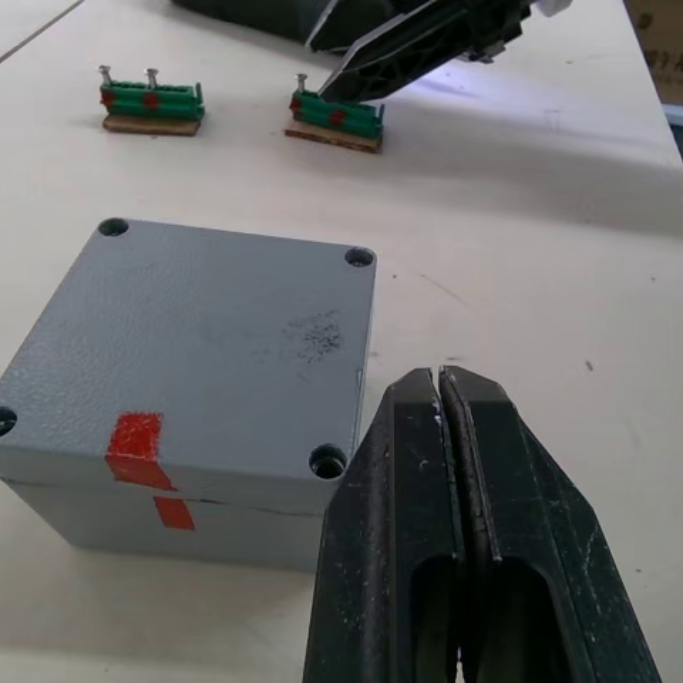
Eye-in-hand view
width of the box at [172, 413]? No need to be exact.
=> 3 in
